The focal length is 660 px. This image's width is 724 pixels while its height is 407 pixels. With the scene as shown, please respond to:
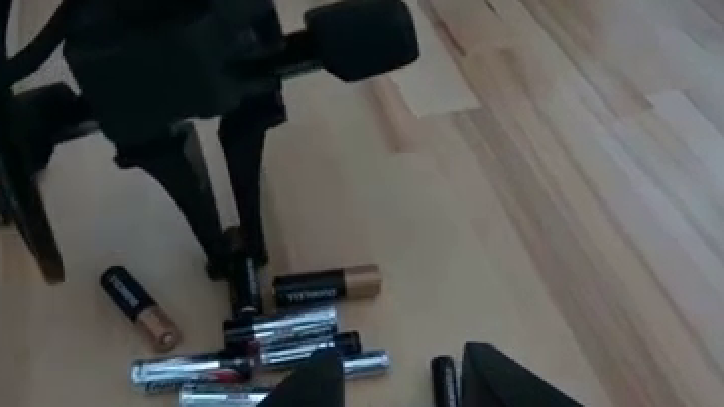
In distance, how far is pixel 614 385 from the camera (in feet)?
0.891

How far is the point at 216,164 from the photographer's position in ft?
1.195

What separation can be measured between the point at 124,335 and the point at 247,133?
0.345ft

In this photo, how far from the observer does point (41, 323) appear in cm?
28.9

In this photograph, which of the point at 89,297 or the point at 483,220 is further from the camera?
the point at 483,220

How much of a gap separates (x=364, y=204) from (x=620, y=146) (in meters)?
0.148

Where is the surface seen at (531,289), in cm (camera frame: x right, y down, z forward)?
(7.8, 4.0, 30.6)

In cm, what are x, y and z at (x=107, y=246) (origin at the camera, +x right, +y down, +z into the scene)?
(-12.7, 2.1, 32.0)

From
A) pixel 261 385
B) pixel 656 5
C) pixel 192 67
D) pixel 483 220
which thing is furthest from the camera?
pixel 656 5

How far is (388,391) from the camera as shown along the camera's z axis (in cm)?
26.8

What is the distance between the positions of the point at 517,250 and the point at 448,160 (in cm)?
7.0

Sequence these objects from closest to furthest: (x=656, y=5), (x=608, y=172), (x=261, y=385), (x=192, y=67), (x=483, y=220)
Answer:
(x=192, y=67), (x=261, y=385), (x=483, y=220), (x=608, y=172), (x=656, y=5)

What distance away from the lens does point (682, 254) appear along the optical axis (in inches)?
12.61

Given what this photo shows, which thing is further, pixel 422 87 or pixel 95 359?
pixel 422 87

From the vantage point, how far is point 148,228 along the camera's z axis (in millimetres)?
328

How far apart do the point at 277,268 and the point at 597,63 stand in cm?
24.8

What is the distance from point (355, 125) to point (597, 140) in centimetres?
13.5

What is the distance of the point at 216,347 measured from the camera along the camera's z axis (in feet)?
0.923

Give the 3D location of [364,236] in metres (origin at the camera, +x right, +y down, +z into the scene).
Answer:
(0.001, 0.017, 0.326)

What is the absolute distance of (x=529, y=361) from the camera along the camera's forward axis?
0.279m

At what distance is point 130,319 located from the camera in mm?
283

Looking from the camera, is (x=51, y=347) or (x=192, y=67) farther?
(x=51, y=347)

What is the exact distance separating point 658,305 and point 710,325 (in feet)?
0.074
